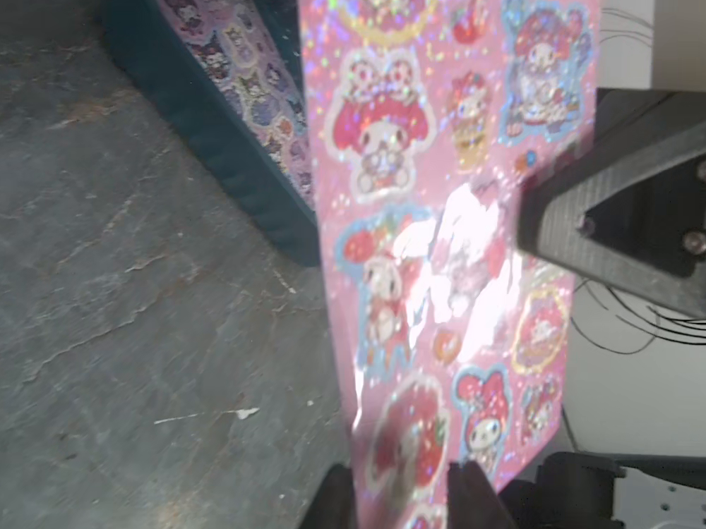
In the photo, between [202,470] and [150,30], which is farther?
[202,470]

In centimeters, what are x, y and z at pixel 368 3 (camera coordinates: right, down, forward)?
(0.3, -4.2, 7.8)

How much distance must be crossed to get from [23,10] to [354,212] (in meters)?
0.264

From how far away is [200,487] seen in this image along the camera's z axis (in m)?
0.294

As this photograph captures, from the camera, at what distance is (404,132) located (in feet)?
0.292

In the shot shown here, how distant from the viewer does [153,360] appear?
0.283 metres

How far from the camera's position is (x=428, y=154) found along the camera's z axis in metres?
0.094

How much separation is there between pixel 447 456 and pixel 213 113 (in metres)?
0.223

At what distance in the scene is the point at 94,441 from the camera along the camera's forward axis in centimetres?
25.6

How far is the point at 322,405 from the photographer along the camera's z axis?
0.372 meters

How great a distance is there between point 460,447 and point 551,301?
4.6 cm

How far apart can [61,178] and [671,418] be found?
77.0 centimetres

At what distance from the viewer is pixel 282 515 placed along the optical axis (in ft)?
1.094

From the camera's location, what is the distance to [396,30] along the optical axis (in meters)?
0.083

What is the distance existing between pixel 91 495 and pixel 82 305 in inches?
3.34

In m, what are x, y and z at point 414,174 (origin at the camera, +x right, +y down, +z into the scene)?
(0.013, -0.017, 0.093)

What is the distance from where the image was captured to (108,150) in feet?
0.907

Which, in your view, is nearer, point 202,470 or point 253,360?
point 202,470

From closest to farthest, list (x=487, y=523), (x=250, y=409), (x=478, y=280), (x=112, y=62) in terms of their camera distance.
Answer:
(x=487, y=523), (x=478, y=280), (x=112, y=62), (x=250, y=409)

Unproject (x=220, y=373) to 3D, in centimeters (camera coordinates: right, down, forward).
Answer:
(-8.0, 6.2, 31.2)

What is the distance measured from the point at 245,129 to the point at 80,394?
5.88 inches

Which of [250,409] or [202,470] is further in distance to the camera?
[250,409]

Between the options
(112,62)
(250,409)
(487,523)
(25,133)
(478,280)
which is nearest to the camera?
(487,523)
